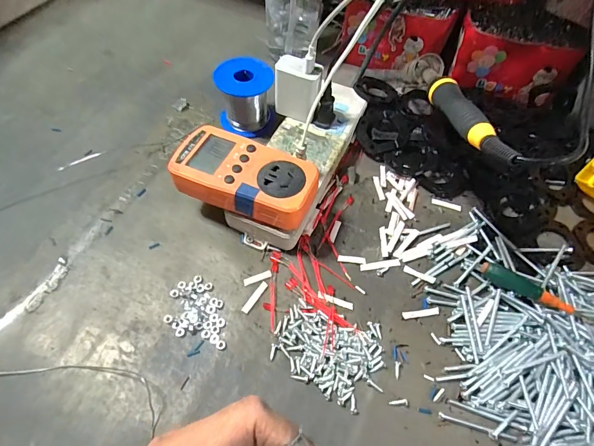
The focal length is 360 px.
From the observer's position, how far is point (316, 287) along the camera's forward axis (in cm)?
33.3

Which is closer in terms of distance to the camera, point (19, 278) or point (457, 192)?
point (19, 278)

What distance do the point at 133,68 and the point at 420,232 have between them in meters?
0.455

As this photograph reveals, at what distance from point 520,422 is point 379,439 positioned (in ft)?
0.358

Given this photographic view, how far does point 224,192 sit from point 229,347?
131mm

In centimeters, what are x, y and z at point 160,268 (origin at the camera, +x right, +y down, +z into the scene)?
(-12.7, 4.2, 34.0)

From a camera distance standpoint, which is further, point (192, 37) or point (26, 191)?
point (192, 37)

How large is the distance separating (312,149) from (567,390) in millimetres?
305

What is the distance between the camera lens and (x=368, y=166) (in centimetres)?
43.3

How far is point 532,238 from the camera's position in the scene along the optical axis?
15.08 inches

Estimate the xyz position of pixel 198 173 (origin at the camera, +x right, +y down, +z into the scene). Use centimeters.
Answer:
(-8.8, -4.4, 32.2)

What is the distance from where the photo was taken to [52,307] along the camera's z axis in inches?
12.51

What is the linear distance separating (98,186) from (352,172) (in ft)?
0.921

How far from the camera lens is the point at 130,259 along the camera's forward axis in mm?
346

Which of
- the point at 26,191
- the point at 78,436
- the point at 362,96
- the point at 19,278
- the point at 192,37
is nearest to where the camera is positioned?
the point at 78,436

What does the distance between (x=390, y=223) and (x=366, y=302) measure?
0.304 ft

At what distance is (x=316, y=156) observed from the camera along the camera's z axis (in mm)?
389

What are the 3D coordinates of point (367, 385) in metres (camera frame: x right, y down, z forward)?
(0.056, 0.129, 0.289)

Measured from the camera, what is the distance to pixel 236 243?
1.175 feet

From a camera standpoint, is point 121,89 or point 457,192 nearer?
point 457,192

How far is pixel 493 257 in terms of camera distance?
36.2 centimetres

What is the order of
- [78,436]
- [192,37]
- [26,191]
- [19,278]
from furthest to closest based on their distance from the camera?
[192,37] > [26,191] > [19,278] > [78,436]

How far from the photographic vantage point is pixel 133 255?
349 mm
